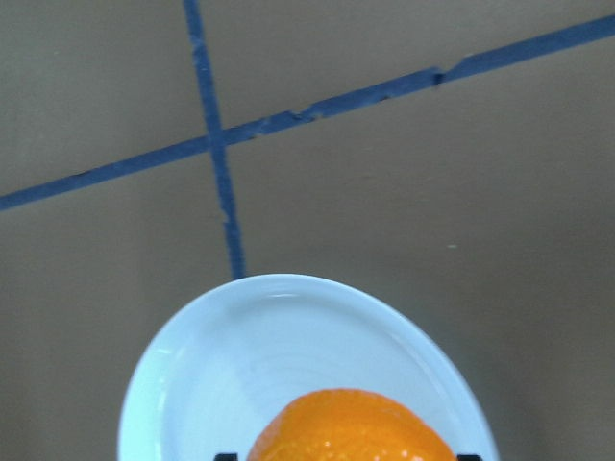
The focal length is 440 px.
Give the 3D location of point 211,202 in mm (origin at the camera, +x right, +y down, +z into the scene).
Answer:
(-56, -16, 258)

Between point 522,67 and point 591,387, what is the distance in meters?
0.152

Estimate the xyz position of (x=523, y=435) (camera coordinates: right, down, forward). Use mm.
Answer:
(99, 95, 204)

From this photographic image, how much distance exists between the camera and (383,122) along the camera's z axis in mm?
233

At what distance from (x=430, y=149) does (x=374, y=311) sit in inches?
3.41

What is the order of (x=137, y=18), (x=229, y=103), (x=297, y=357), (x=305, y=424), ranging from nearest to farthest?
(x=305, y=424)
(x=297, y=357)
(x=229, y=103)
(x=137, y=18)

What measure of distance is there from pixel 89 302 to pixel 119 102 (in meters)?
0.127

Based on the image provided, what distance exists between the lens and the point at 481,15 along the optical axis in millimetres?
223

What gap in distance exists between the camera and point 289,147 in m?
0.247

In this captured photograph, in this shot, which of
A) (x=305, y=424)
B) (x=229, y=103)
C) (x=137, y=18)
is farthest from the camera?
(x=137, y=18)

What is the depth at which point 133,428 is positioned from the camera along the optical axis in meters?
0.242

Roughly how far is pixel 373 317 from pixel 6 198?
10.26 inches

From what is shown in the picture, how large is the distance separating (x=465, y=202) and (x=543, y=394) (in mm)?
95

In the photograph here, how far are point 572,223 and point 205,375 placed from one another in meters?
0.201

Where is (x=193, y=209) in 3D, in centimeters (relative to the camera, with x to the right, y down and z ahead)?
(-6.8, -1.1, 26.1)

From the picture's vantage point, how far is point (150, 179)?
0.270 metres

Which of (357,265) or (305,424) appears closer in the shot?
(305,424)

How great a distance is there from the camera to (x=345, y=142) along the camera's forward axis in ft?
0.781

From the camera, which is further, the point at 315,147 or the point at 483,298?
the point at 315,147

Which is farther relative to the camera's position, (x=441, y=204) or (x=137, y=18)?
(x=137, y=18)

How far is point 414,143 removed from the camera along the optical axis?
0.228 m

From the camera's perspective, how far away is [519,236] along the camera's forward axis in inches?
8.31

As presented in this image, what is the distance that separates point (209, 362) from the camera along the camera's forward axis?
0.244 metres
